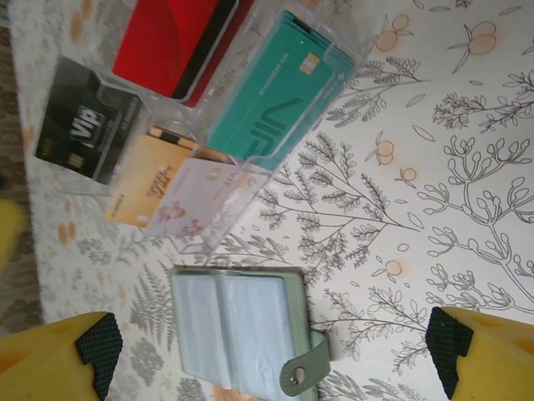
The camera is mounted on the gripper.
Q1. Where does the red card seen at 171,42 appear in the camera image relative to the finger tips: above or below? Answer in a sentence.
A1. The red card seen at 171,42 appears above the finger tips in the camera image.

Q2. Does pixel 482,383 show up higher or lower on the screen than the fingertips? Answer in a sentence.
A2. In the 2D image, pixel 482,383 appears lower than the fingertips.

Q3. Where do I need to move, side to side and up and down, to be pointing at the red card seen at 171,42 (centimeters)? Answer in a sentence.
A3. The move is 6 centimeters left and 8 centimeters up.

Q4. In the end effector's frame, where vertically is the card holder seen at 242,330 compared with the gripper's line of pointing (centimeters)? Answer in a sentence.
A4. Jog 13 centimeters down.

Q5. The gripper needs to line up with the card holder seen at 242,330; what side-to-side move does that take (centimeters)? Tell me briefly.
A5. Best guess: 2 centimeters left.

